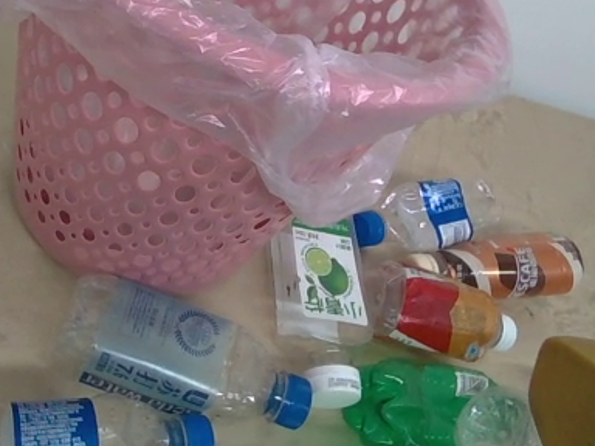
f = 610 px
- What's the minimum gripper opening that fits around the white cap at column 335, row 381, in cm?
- 3.1 cm
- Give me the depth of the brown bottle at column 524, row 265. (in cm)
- 51.6 cm
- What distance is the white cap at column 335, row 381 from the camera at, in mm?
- 395 mm
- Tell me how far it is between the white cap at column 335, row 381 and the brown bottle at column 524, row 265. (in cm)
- 22.8 cm
